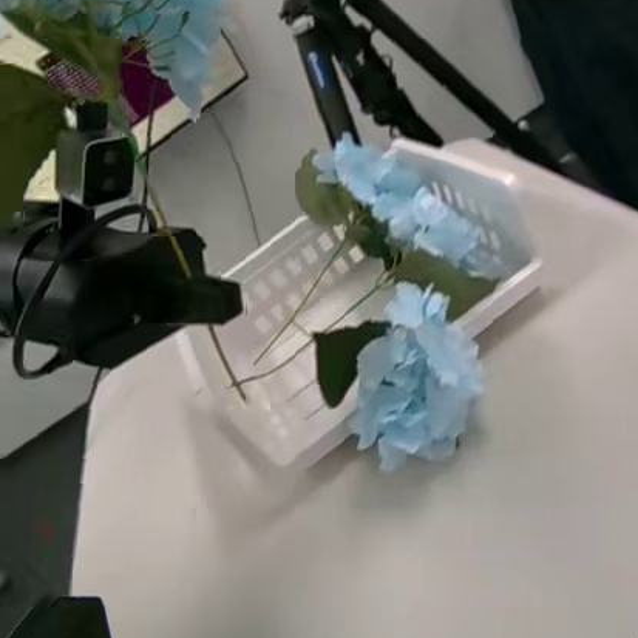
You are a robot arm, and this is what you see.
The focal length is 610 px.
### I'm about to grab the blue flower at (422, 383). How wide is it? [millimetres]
About 102 mm

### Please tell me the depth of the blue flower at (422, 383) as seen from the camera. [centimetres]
About 50.2 cm

